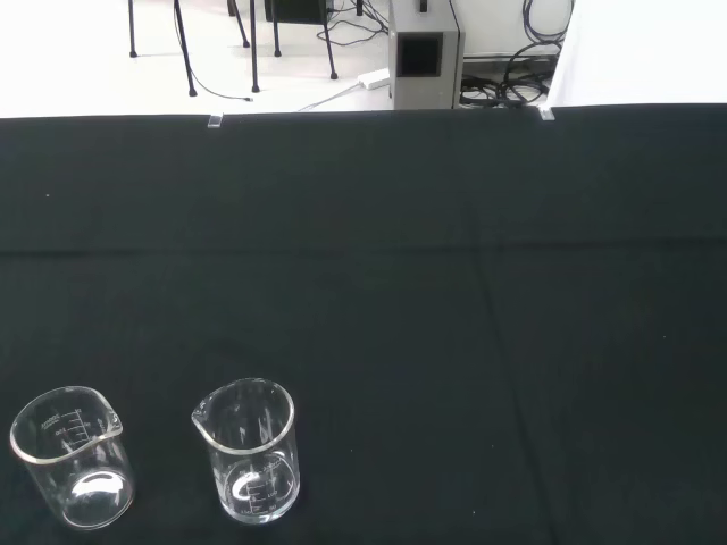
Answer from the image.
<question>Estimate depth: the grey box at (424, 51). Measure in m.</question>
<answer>It's 2.217m away.</answer>
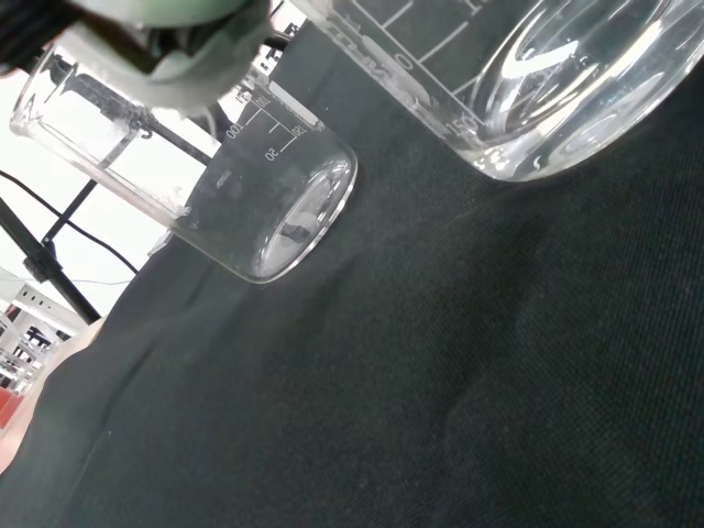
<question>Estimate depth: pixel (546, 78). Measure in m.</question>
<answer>It's 0.118m away.</answer>
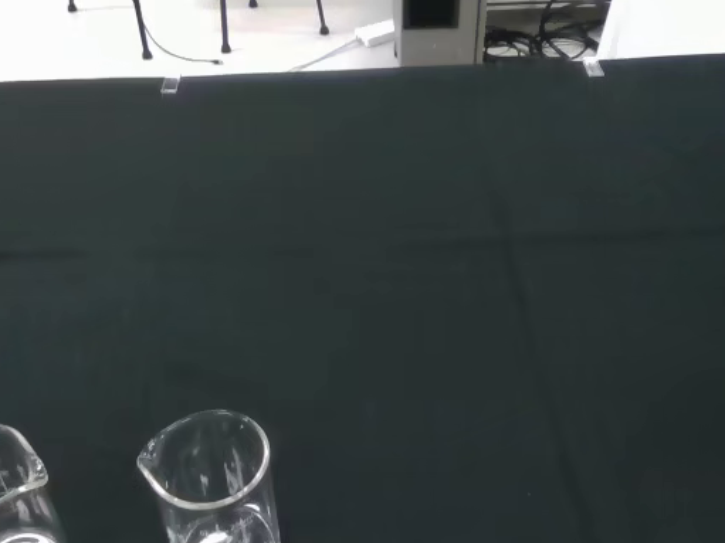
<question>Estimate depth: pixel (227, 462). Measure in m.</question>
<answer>It's 0.512m away.</answer>
